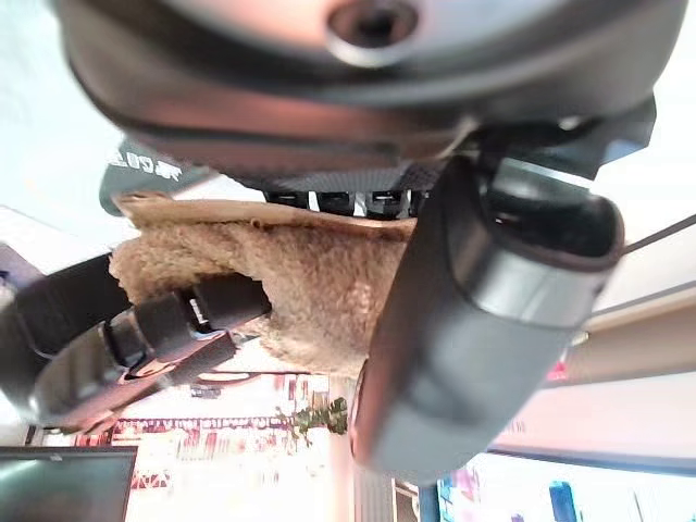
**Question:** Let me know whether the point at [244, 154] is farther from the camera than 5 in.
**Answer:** No

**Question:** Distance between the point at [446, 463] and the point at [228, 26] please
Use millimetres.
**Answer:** 111 mm

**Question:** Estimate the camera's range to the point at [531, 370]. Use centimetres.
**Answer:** 6.9 cm

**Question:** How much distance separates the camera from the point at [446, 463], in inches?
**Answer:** 3.8 in

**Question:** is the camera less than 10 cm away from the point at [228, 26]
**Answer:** Yes

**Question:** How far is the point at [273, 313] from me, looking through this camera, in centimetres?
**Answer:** 13.3 cm

